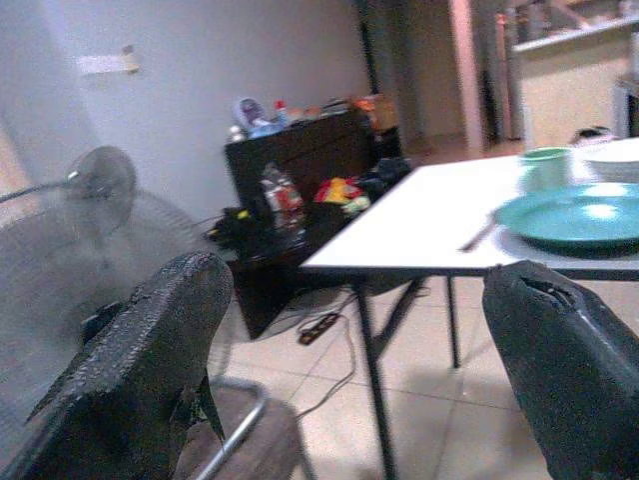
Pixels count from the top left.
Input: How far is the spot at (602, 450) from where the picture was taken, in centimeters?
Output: 6.1cm.
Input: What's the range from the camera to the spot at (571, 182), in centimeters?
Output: 72.4cm.
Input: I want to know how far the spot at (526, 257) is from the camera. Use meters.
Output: 0.551m.
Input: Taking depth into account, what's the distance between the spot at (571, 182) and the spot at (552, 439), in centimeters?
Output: 78.1cm.
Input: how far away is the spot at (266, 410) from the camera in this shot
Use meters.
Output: 0.828m.
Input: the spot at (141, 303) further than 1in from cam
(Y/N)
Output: Y.
